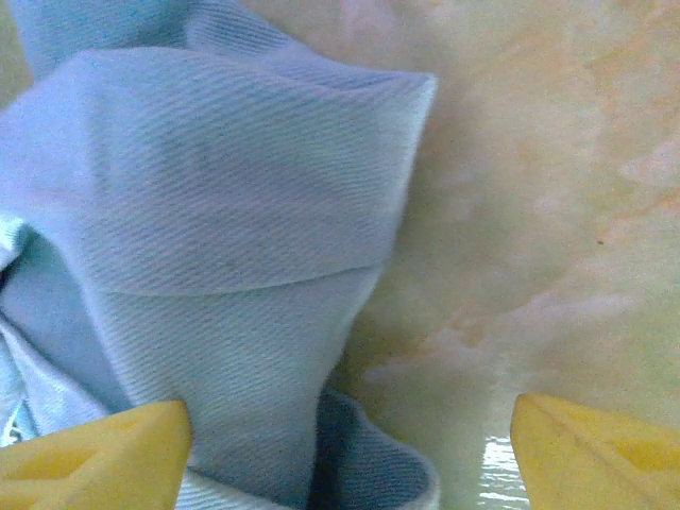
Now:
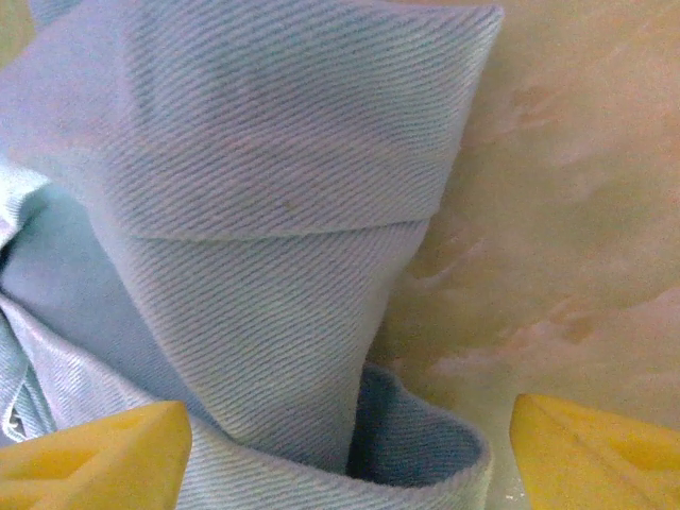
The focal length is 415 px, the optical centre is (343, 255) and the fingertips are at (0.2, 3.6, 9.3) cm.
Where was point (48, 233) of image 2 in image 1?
[40, 261]
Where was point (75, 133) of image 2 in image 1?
[46, 193]
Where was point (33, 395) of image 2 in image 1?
[31, 411]
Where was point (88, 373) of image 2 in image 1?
[72, 399]
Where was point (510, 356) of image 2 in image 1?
[421, 362]
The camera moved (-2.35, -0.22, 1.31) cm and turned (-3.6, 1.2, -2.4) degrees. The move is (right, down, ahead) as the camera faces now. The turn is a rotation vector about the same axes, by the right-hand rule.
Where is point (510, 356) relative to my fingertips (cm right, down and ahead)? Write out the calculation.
Match in image 1: (421, 362)
Lens distortion: small
Without the rotation = (421, 362) rotated by (3.6, -1.2, 2.4) degrees = (407, 337)
Parallax in x = 407 − 510 = -103 px
Pixels from centre = 407 − 343 = 64 px
Depth = (focal length × move right − pixels from centre × move ahead) ÷ parallax = (415 × (-2.35) − 64 × 1.31) ÷ (-103) = (-975.25 − 83.84) ÷ (-103) = -1059.09 ÷ (-103) = 10.3 cm
Right of the camera = (x − centre x) × depth ÷ focal length = (510 − 343) × 10.3 ÷ 415 = 4.1 cm
Down from the camera = (y − centre y) × depth ÷ focal length = (356 − 255) × 10.3 ÷ 415 = 2.5 cm
From the fingertips = (right, down, depth) − fingertips = (4.1, 2.5, 10.3) − (0.2, 3.6, 9.3) = (3.9, -1.1, 1.0) cm
Between the fingers? maybe
